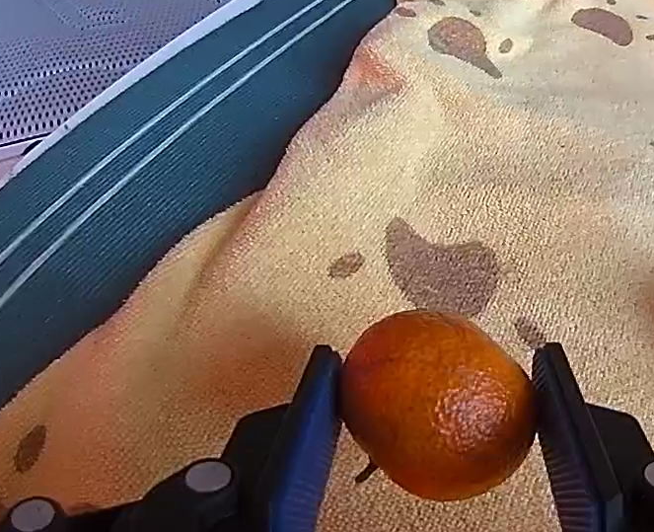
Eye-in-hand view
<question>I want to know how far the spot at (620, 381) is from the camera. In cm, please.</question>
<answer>17.0</answer>
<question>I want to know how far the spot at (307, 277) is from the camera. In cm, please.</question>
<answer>18.0</answer>
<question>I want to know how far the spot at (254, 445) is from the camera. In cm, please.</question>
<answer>9.7</answer>
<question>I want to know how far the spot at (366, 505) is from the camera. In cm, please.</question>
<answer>14.3</answer>
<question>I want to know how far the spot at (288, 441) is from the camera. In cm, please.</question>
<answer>9.5</answer>
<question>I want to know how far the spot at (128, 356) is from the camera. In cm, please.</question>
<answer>15.5</answer>
